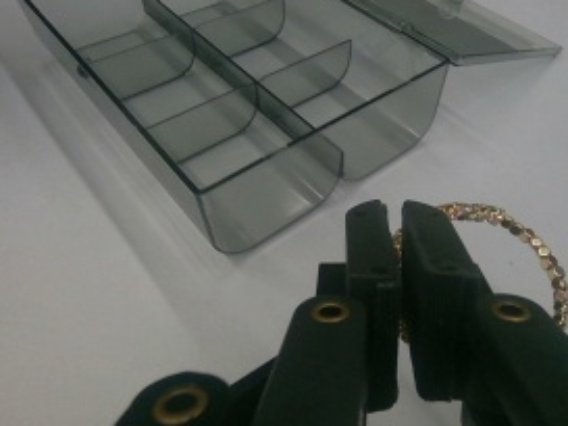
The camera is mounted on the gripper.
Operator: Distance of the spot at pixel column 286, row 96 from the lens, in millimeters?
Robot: roughly 231 millimeters
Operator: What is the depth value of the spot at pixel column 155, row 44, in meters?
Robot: roughly 0.237 meters
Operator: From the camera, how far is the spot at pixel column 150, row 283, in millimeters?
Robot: roughly 179 millimeters
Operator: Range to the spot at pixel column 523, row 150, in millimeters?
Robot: roughly 215 millimeters
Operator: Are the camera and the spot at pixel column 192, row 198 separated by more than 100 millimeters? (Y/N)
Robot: Y
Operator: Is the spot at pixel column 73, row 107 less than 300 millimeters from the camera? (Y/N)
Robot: Y
